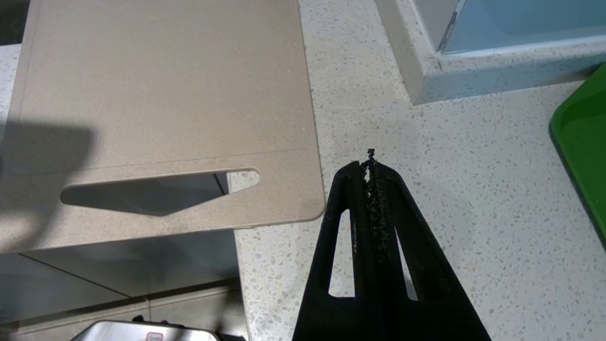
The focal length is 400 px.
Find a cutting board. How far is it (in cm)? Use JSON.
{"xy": [161, 90], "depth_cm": 33.3}
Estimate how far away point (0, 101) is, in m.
0.32
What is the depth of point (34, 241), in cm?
27.5
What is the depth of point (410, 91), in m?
0.35
